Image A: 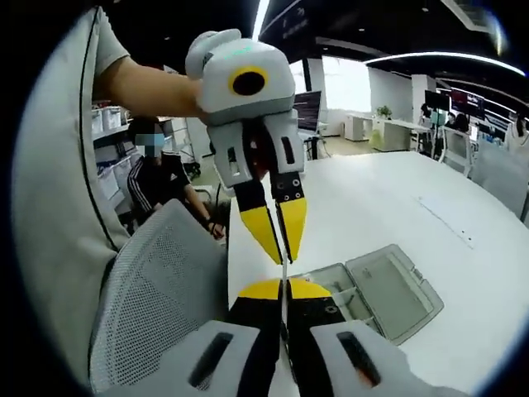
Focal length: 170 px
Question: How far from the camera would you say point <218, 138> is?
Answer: 138 mm

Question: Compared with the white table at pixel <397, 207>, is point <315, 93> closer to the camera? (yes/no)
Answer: no

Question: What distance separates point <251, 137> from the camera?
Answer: 160 mm

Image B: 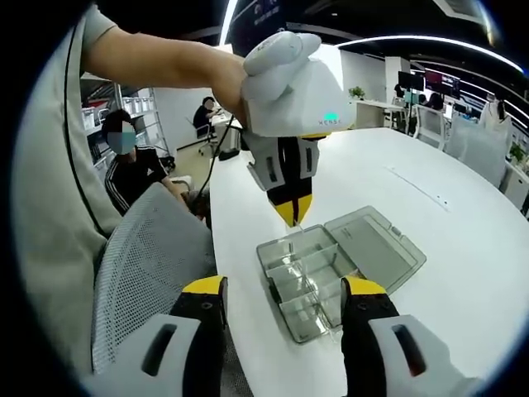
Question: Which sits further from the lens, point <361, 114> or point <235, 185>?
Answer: point <361, 114>

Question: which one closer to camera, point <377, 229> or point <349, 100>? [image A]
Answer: point <377, 229>

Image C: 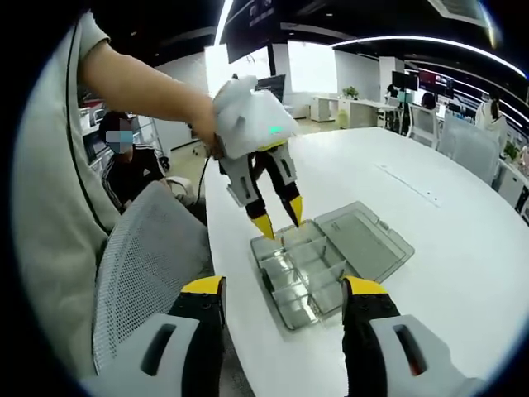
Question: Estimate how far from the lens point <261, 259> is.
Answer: 298 mm

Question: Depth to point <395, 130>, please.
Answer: 3305 mm

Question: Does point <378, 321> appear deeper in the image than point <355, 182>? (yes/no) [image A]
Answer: no

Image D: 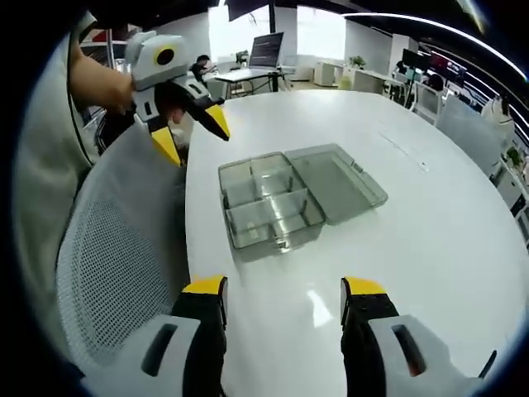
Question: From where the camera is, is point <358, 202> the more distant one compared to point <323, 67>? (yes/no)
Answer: no

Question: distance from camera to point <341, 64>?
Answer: 3464 mm

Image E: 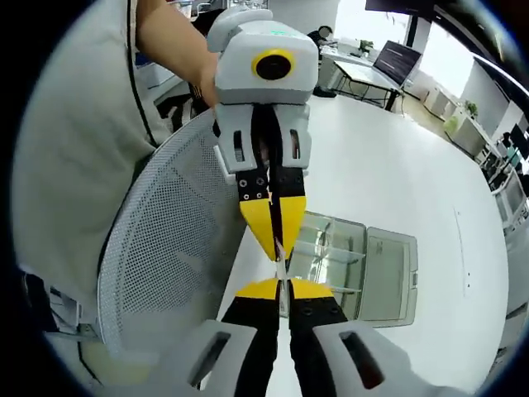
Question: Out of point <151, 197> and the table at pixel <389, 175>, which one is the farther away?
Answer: the table at pixel <389, 175>

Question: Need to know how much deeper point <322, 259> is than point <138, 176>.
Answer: 102 mm

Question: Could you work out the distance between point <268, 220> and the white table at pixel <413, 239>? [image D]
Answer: 250 mm

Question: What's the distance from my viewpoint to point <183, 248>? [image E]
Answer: 249 mm

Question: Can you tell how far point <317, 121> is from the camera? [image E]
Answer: 484 mm

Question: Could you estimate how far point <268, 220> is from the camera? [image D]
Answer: 254 mm

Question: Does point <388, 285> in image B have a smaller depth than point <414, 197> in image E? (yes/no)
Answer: yes

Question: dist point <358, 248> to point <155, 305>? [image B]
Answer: 330 mm

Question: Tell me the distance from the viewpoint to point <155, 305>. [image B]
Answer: 162 mm

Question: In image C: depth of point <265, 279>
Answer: 226 mm

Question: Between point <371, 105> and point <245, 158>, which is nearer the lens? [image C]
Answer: point <245, 158>

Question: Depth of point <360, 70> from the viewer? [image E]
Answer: 629 mm

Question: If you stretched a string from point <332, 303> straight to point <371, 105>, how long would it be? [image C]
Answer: 4044 mm

